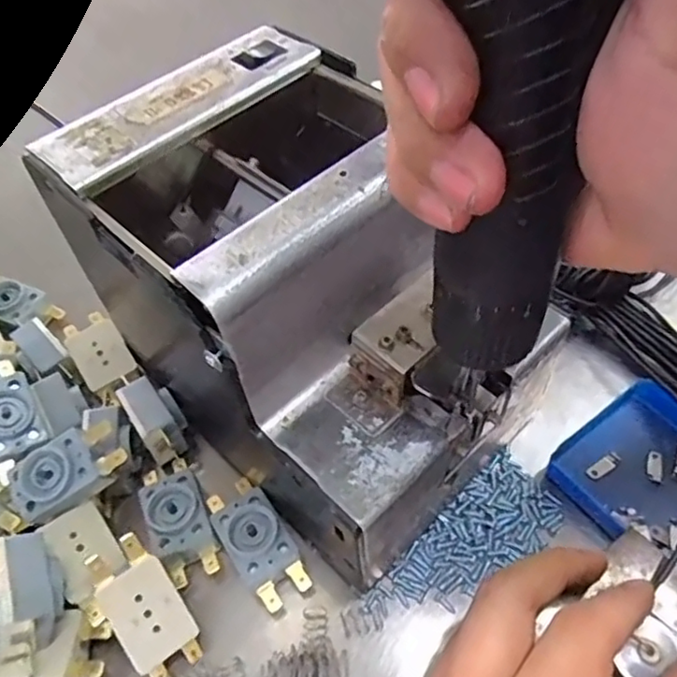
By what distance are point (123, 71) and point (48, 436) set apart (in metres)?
0.361

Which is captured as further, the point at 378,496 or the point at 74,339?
the point at 74,339

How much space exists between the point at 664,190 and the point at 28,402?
276mm

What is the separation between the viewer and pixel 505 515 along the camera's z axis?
276 mm

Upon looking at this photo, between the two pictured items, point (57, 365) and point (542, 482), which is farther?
point (57, 365)

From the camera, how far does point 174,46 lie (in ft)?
1.681

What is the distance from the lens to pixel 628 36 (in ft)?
0.346

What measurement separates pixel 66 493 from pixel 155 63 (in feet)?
1.306

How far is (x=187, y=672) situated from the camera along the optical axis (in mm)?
247

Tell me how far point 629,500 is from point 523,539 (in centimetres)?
5.2

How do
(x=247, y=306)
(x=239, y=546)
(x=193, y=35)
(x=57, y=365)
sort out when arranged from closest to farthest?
(x=247, y=306)
(x=239, y=546)
(x=57, y=365)
(x=193, y=35)

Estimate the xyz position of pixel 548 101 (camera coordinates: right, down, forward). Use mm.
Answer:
(41, -47, 121)

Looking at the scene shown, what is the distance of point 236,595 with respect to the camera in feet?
0.878

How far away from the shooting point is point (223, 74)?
0.251m

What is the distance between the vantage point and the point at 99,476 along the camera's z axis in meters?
0.264

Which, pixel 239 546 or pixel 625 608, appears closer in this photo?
pixel 625 608

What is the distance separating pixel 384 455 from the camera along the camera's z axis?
0.215 metres

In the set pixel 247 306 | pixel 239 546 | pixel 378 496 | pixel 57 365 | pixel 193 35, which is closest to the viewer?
pixel 247 306

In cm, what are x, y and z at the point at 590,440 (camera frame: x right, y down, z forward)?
(12.1, 4.9, 29.4)

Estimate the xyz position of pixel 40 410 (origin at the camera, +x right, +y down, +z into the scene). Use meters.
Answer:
(-0.143, 0.035, 0.294)

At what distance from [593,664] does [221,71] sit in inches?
9.86

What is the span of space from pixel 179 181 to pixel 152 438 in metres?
0.118

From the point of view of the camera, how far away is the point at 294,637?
0.250 metres
